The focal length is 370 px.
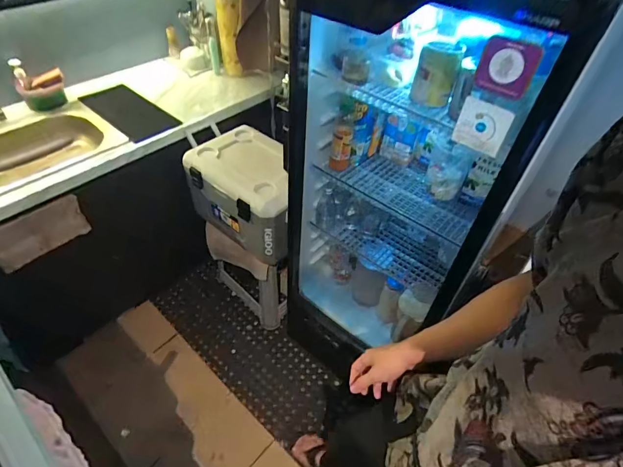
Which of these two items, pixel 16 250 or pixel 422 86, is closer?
pixel 422 86

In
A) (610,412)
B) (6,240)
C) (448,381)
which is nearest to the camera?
(610,412)

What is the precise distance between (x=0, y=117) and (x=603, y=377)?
173.9cm

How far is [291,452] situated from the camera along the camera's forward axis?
1.31 m

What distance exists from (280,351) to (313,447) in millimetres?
403

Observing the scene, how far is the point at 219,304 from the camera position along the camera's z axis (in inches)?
68.06

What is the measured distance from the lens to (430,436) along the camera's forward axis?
0.40 m

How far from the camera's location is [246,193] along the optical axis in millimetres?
1145

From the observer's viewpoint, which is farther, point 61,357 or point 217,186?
point 61,357

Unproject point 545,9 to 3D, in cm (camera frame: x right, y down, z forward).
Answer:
(29.3, -28.0, 45.7)

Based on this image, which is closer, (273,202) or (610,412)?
(610,412)

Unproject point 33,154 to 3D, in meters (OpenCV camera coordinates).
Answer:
(-0.997, -0.283, 1.311)

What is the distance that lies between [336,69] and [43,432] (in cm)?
96.1

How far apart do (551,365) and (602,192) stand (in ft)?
0.41

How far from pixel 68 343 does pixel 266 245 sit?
1.00 metres

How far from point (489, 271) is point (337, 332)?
588mm

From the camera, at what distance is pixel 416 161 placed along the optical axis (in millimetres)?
1026

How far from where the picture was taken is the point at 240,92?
1596 mm

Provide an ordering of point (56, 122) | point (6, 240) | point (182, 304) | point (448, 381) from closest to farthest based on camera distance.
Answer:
point (448, 381) < point (6, 240) < point (56, 122) < point (182, 304)

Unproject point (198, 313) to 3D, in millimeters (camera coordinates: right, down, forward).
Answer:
(-525, 370, 1702)

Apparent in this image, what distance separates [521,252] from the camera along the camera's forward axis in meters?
1.24

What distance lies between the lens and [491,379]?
34.2cm

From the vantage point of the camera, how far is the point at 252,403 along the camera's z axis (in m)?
1.44
